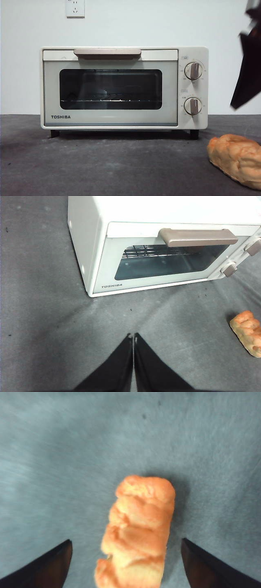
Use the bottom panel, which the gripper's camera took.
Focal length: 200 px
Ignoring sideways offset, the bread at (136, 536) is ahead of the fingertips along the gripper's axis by 1.2 in.
